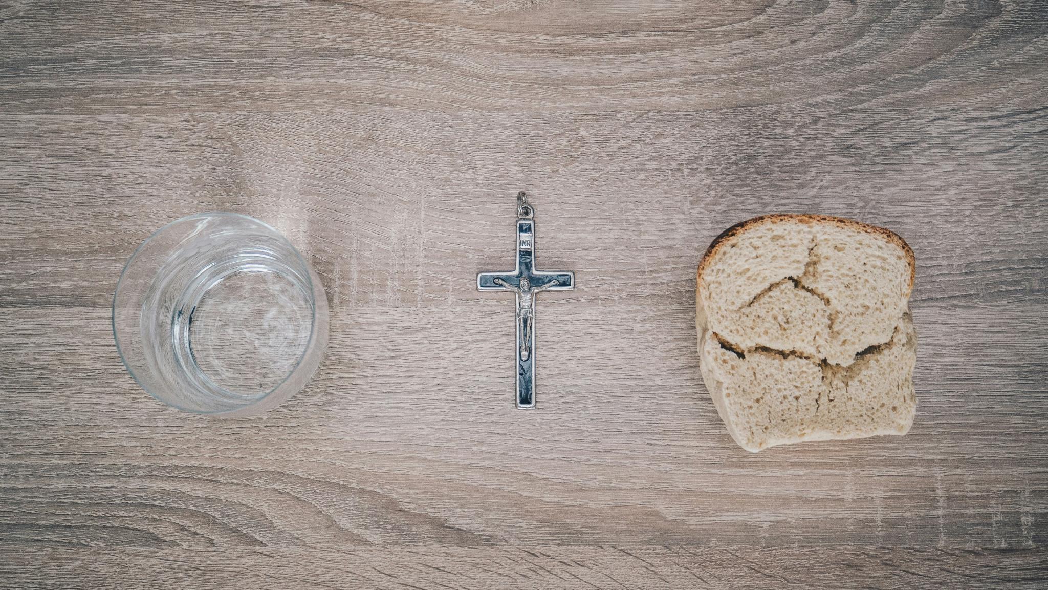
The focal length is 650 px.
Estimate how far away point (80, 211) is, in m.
0.29
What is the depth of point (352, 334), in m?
0.28
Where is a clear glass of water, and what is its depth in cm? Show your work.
Position in the image: (220, 316)
Edges: (117, 287), (325, 345)
Apparent span = √((325 - 117)² + (345 - 287)²) = 216 px
True span ≈ 9.0 cm
Distance = focal length · true span / apparent span = 650 · 9.0 / 216 = 27.1 cm
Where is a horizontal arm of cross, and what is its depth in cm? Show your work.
Position in the image: (531, 277)
Edges: (477, 280), (574, 280)
Apparent span = 574 - 477 = 97 px
True span ≈ 4.1 cm
Distance = focal length · true span / apparent span = 650 · 4.1 / 97 = 27.5 cm
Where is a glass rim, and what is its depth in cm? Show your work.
Position in the image: (297, 360)
Edges: (112, 331), (324, 293)
Apparent span = √((324 - 112)² + (331 - 293)²) = 215 px
True span ≈ 8.3 cm
Distance = focal length · true span / apparent span = 650 · 8.3 / 215 = 25.1 cm
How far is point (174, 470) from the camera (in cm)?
27.6
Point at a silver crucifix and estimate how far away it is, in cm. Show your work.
Position in the image: (525, 296)
Edges: (523, 191), (525, 407)
Apparent span = √((525 - 523)² + (407 - 191)²) = 216 px
True span ≈ 9.0 cm
Distance = focal length · true span / apparent span = 650 · 9.0 / 216 = 27.1 cm
